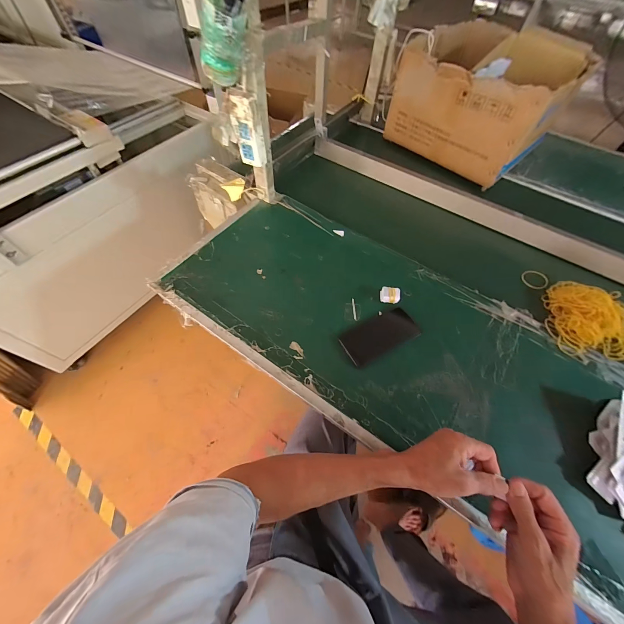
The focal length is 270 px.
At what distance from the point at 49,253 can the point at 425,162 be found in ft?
4.17

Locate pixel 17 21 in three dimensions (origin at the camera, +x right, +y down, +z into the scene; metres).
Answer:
(-1.433, -1.415, 1.317)

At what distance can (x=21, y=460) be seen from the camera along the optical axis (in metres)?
1.00

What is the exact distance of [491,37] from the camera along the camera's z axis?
2.852ft

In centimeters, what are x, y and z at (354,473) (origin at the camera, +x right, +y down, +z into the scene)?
(5.4, 20.6, 34.5)

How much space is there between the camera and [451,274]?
797 mm

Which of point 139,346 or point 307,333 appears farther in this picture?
point 139,346

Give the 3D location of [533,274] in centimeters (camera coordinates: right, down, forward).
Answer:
(52.9, -8.9, 64.5)

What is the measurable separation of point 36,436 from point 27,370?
0.852 ft

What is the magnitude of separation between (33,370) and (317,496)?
4.403ft

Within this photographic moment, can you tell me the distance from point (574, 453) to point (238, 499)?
0.54 meters

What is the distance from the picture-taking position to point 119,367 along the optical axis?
1.23 m

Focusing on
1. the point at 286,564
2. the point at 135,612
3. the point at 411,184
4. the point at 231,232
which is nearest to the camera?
the point at 135,612

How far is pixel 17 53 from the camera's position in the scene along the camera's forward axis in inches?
46.82

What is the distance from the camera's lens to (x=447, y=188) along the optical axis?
752 mm

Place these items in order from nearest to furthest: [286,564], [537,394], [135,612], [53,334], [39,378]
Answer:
[135,612] → [286,564] → [537,394] → [53,334] → [39,378]

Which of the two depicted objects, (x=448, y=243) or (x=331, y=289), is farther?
(x=448, y=243)

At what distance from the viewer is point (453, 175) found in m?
0.87

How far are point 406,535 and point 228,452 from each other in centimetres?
67.8

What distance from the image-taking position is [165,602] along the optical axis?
0.16 metres

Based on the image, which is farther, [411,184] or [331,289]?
[411,184]

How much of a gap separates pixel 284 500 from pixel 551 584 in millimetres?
301

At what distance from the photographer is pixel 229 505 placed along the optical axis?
28.4 centimetres
